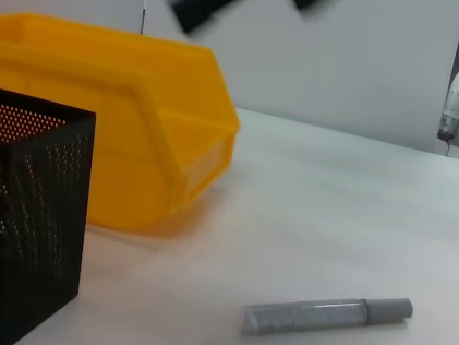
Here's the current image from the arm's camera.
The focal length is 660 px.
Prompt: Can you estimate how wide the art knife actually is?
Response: It measures about 16 mm.

